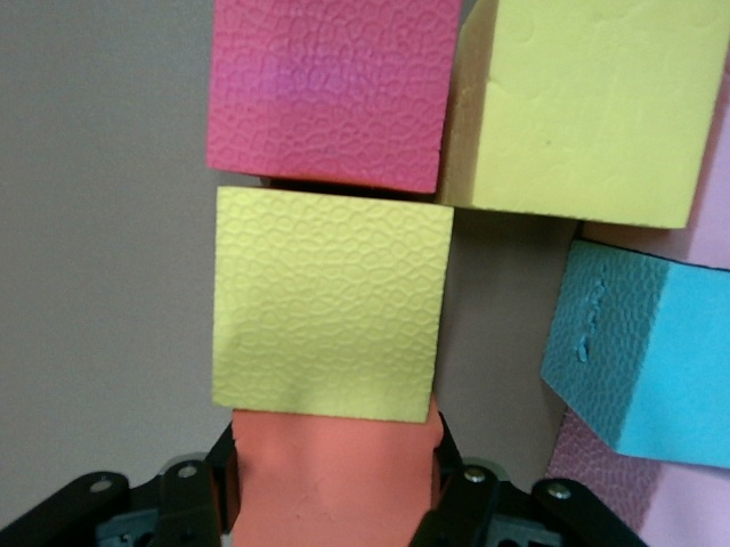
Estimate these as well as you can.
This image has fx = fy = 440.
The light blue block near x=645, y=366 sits 0.125 m from the camera.
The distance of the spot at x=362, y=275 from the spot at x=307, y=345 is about 0.024 m.
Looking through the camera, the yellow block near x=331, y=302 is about 0.114 m away.
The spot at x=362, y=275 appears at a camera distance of 0.113 m.
